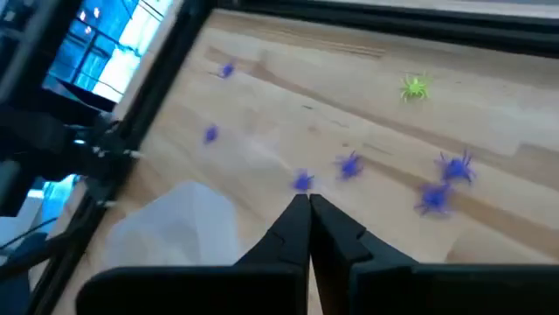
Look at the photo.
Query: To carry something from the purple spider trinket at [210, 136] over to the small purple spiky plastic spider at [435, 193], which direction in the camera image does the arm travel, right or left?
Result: right
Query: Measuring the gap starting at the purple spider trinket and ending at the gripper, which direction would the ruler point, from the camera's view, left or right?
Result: right
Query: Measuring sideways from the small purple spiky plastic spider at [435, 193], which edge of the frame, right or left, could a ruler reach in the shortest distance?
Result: right
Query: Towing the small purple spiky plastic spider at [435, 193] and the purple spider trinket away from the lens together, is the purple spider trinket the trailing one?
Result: no
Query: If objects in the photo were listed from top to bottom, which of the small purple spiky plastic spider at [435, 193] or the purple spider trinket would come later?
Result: the small purple spiky plastic spider
